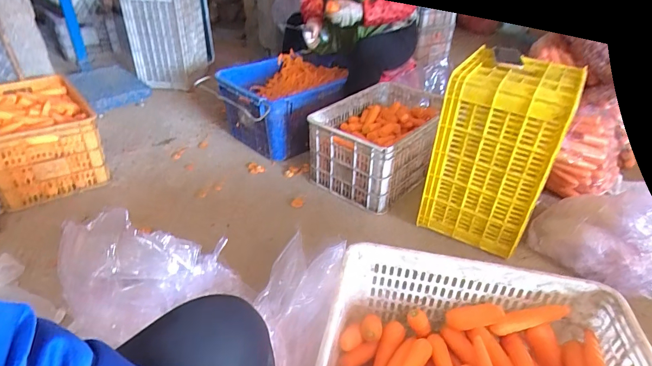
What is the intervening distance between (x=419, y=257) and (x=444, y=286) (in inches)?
3.66

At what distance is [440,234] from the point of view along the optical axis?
1247 mm

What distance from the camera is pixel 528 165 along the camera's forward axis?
985mm

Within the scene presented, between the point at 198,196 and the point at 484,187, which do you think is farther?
the point at 198,196

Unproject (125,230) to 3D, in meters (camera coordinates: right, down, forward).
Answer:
(-0.359, 0.085, 0.692)

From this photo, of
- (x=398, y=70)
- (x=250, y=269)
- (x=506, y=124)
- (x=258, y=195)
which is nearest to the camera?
(x=506, y=124)

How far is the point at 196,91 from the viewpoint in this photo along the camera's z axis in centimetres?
198.4

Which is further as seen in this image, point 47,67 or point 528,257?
point 47,67

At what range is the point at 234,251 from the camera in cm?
119.7

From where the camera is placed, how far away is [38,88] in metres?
1.609

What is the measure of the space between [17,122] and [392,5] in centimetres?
140.3

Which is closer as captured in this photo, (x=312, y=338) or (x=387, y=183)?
(x=312, y=338)

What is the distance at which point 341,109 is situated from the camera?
1426 mm

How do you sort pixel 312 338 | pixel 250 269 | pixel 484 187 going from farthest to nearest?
pixel 250 269 → pixel 484 187 → pixel 312 338

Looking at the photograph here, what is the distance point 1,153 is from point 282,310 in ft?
3.535

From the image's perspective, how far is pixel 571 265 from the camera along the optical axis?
44.19 inches

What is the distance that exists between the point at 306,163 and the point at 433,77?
2.048 ft

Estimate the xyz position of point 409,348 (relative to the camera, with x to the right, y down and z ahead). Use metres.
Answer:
(0.173, 0.345, 0.804)

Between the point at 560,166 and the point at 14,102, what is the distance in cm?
202.6

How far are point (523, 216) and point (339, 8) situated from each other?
0.888m

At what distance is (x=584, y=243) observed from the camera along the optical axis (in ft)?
3.605

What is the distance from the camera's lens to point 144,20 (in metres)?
2.265

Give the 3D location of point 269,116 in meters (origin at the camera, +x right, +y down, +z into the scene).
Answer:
(-0.203, -0.238, 1.385)
